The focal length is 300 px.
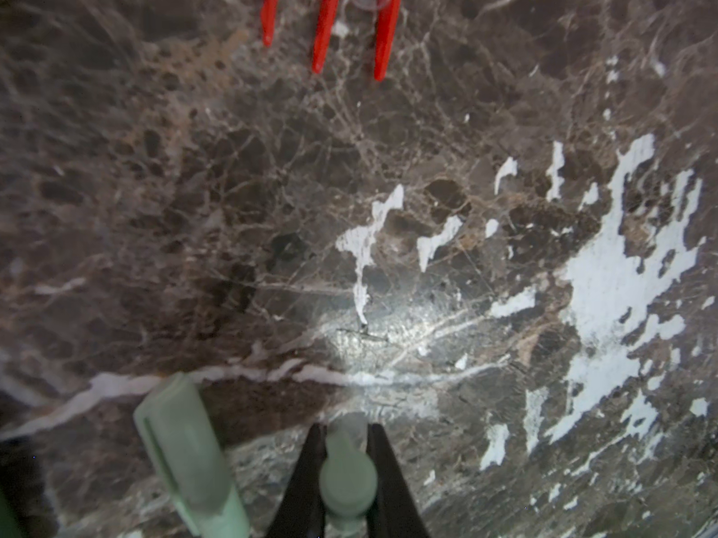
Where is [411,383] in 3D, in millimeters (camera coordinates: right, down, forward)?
(20, 42, 118)

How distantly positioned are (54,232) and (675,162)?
0.760 ft

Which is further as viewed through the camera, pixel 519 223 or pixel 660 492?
pixel 660 492

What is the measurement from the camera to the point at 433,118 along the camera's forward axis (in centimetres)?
9.6

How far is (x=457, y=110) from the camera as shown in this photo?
0.10 meters

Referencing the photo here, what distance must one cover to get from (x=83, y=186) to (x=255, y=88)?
0.151 feet

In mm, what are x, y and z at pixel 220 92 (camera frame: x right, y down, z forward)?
(-34, -41, 73)

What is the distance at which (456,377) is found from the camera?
126mm

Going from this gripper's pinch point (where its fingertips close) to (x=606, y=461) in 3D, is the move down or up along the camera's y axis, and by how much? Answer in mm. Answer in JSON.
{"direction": "down", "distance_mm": 58}

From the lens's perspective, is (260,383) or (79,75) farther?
(260,383)

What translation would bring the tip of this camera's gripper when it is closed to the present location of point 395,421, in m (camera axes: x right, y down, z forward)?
(0.019, 0.005, 0.026)

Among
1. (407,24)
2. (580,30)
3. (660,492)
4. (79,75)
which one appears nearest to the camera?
(79,75)

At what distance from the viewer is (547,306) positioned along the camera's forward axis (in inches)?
5.37

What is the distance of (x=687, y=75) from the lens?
134 mm

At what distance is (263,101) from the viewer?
7.7 centimetres

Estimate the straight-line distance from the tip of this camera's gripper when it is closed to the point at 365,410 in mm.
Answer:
20

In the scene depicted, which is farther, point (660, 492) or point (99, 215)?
point (660, 492)

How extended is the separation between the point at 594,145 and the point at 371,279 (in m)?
0.10

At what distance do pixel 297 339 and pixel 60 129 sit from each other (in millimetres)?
76

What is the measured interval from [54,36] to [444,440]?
6.68 inches

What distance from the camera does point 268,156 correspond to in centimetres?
8.1

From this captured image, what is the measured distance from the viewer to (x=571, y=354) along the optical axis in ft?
0.50

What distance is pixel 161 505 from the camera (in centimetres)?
9.2

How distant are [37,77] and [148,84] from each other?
0.81 inches

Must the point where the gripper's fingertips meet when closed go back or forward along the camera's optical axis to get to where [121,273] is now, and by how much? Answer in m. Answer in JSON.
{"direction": "back", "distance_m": 0.020}

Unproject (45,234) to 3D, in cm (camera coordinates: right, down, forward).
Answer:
(-7.3, -0.8, 6.7)

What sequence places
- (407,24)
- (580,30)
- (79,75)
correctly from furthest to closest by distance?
(580,30)
(407,24)
(79,75)
